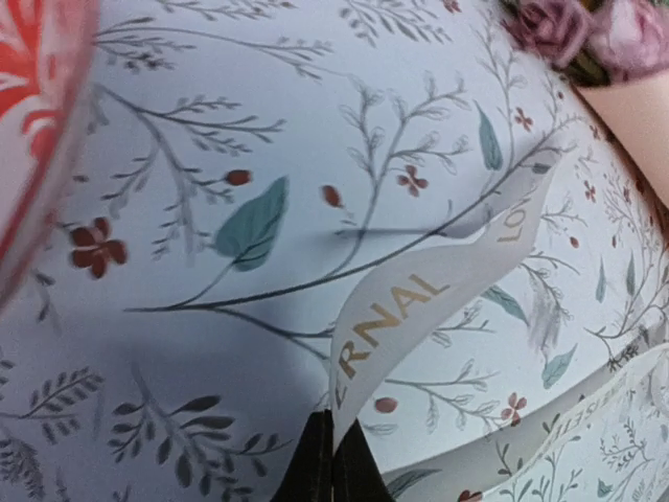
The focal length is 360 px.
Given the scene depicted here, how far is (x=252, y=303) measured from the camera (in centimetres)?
10.2

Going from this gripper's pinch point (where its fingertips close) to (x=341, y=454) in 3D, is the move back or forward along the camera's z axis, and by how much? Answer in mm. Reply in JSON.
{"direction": "back", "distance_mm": 23}

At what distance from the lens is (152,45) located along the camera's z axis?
0.107m

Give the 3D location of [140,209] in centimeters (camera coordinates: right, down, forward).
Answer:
(-5.7, -1.1, 9.7)

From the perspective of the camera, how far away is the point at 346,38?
133 millimetres

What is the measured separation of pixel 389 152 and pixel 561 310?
0.110 m

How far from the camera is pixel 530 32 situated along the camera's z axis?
175 mm

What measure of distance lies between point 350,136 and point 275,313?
67 mm

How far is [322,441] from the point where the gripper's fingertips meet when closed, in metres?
0.020

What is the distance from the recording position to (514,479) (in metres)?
0.119

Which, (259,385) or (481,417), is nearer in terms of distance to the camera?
(259,385)

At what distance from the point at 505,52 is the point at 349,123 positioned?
12.4 cm

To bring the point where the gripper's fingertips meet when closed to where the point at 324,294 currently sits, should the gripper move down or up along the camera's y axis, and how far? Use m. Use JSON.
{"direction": "up", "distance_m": 0.037}

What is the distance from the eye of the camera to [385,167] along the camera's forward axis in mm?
125

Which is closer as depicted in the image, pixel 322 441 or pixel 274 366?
pixel 322 441

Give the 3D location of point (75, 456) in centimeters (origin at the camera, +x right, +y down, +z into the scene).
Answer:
(-7.7, 6.3, 7.5)

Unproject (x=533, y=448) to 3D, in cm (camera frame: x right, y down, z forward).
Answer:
(9.1, 9.1, 12.5)

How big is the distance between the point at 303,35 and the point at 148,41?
6.1 centimetres

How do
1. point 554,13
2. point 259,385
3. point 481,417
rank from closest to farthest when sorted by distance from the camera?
point 259,385 < point 481,417 < point 554,13

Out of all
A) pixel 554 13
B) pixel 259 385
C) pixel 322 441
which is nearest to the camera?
pixel 322 441

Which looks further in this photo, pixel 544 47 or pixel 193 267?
pixel 544 47

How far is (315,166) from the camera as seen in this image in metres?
0.117

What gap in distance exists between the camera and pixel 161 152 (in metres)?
0.102

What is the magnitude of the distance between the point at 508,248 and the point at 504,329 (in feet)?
0.109

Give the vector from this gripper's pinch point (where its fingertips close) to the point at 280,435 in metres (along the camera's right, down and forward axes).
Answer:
(-0.016, 0.005, 0.003)

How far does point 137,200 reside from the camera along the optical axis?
0.317 ft

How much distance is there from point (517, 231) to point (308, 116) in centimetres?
9.9
